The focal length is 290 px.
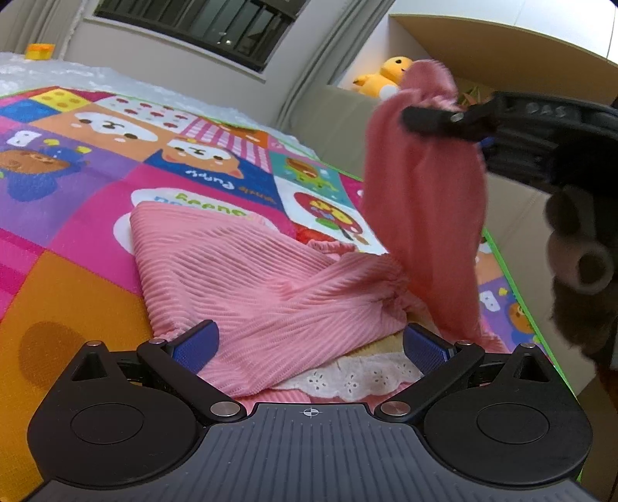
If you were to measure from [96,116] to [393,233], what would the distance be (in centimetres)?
44.1

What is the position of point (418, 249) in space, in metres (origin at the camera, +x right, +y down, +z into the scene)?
(0.076, -0.004, 0.195)

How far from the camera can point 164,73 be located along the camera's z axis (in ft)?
4.62

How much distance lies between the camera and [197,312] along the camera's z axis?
0.443 feet

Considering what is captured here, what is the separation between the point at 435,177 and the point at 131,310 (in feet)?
0.60

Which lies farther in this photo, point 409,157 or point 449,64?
point 449,64

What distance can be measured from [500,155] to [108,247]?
25.2 centimetres

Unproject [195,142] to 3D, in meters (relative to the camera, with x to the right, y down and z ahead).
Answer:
(-0.189, -0.186, 0.423)

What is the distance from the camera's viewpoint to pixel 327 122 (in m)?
1.08

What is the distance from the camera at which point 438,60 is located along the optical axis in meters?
1.22

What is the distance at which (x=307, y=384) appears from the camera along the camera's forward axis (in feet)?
0.42

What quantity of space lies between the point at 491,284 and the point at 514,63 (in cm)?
102.8

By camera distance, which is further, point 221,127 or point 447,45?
point 447,45

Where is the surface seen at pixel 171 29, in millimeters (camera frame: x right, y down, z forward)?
(-902, -1465, 1276)

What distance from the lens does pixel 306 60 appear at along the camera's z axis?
170.5cm

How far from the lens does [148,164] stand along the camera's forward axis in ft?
0.88

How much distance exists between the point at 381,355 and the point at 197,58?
6.581 feet

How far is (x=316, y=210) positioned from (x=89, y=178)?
31.8 cm

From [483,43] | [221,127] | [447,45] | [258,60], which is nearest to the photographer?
[221,127]

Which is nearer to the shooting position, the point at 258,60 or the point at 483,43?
the point at 483,43

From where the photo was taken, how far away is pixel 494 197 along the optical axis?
547mm

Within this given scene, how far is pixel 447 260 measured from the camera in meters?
0.18

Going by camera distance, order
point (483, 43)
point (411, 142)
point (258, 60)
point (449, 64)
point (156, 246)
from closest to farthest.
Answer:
point (156, 246) < point (411, 142) < point (483, 43) < point (449, 64) < point (258, 60)
